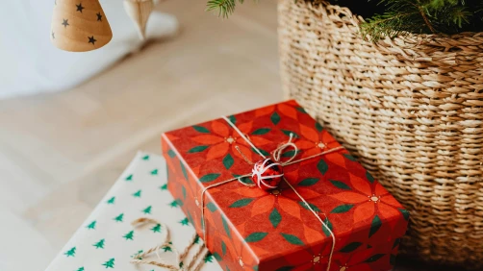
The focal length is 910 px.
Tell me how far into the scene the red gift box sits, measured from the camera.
About 74.2 centimeters.

